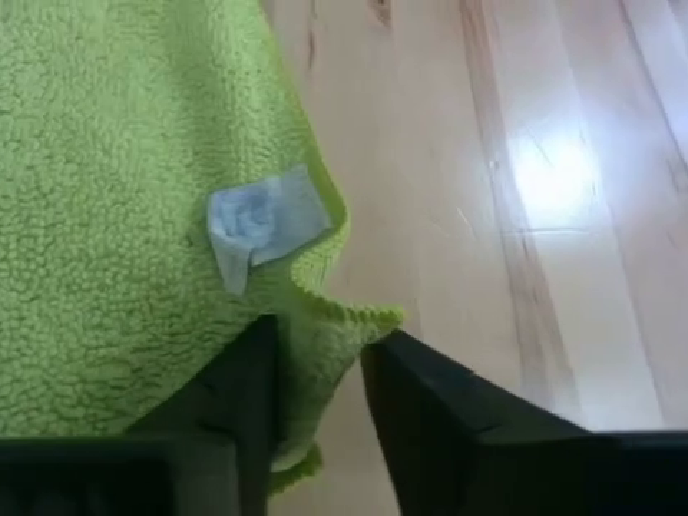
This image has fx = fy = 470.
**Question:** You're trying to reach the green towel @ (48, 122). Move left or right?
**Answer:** The green towel @ (48, 122)? left.

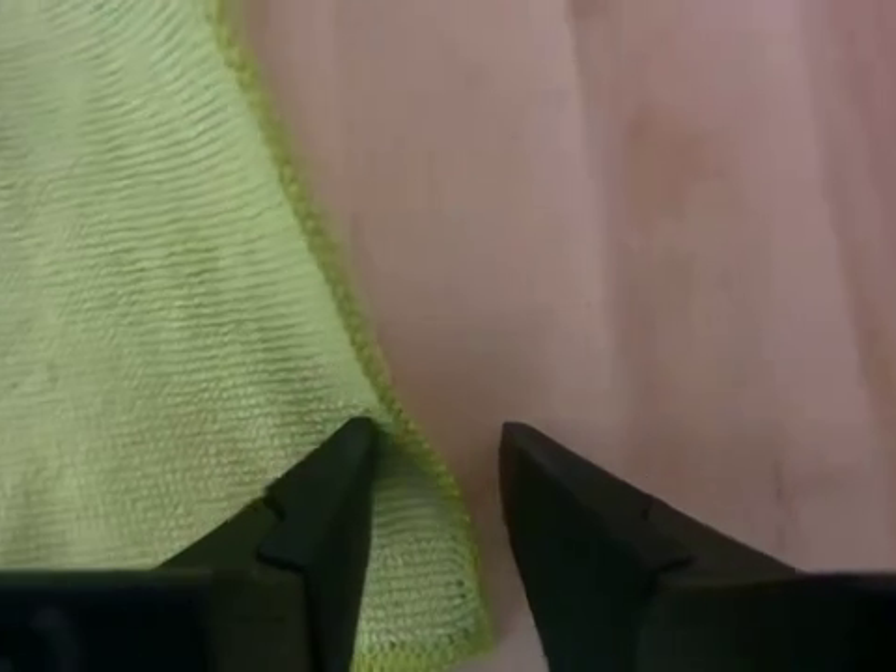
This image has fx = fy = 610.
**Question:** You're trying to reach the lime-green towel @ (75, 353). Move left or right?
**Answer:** The lime-green towel @ (75, 353)? left.

